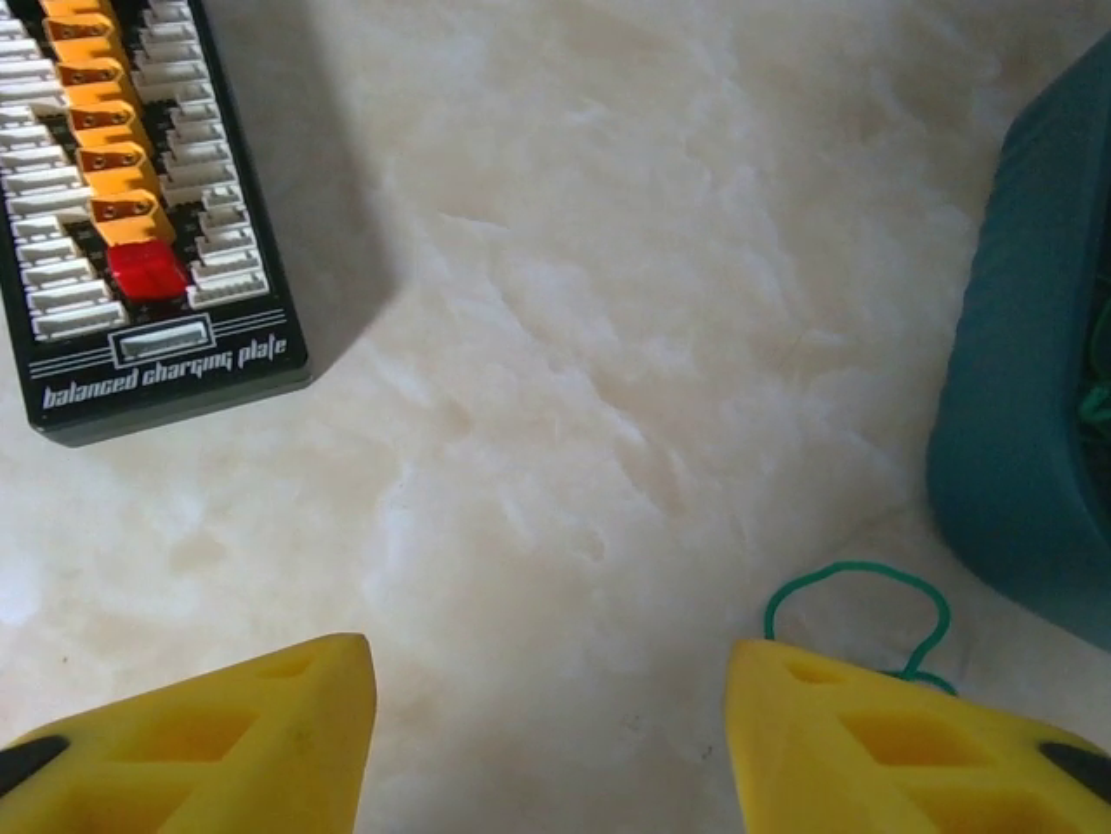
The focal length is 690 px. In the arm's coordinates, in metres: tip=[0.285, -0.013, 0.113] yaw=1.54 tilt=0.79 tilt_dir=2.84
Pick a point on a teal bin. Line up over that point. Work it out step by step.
Teal bin: pixel (1016, 469)
Going straight down, the gripper lands at: (451, 652)
Gap right in the image ≈ 0.147 m
Gap up in the image ≈ 0.050 m
Image right, in the arm's axes = (cos(yaw), sin(yaw)) = (cos(1.54), sin(1.54)) = (0.031, 1.000)
Image up, in the arm's axes = (-sin(yaw), cos(yaw)) = (-1.000, 0.031)
Move = gap right × image right + gap up × image up = 0.147 × (0.031, 1.000) + 0.050 × (-1.000, 0.031) = (-0.045, 0.149) m
New position = tip + move = (0.285, -0.013) + (-0.045, 0.149) = (0.240, 0.136) m
Length of the move = √((-0.045)² + 0.149²) = 0.156 m
Lined up before moving (within 0.02 m)? 0.156 ≥ 0.02, so no
